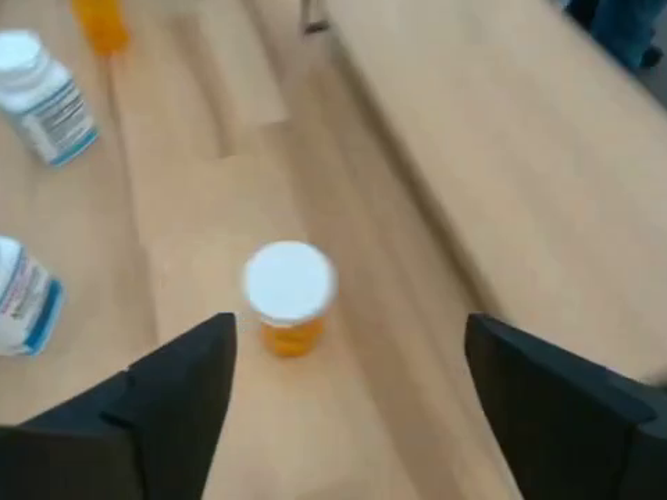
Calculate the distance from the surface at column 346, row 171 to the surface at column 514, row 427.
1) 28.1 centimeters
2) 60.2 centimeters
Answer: 1
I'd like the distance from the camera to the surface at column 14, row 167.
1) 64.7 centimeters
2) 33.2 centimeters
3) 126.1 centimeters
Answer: 2
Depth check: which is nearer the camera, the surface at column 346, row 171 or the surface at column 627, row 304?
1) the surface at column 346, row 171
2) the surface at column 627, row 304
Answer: 2
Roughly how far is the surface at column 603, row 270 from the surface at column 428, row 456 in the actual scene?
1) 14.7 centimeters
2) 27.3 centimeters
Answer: 1
